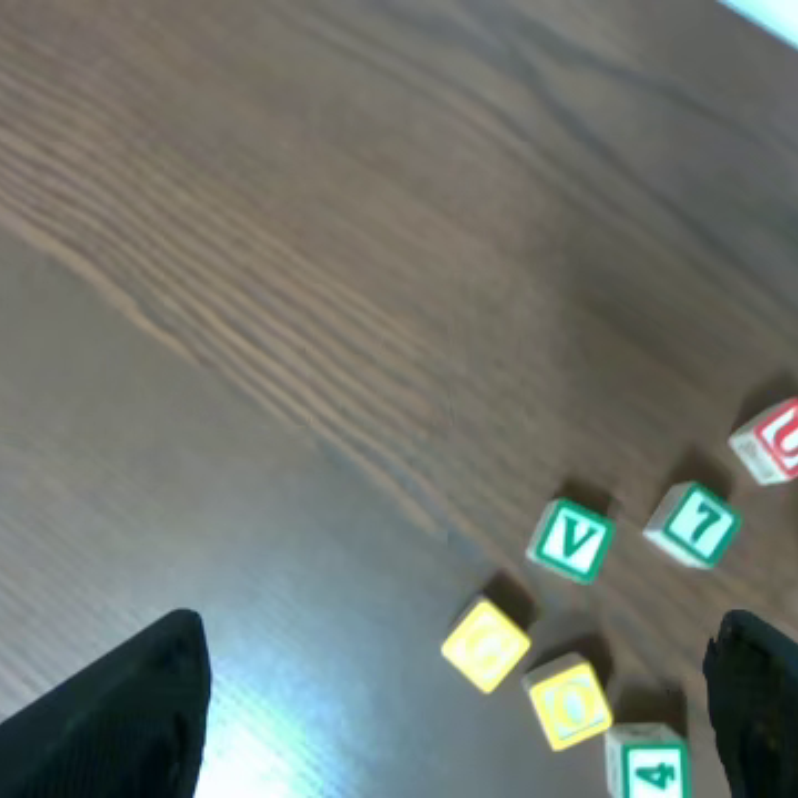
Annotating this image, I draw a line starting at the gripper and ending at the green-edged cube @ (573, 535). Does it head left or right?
Right

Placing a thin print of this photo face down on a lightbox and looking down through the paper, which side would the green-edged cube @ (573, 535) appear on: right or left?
Left

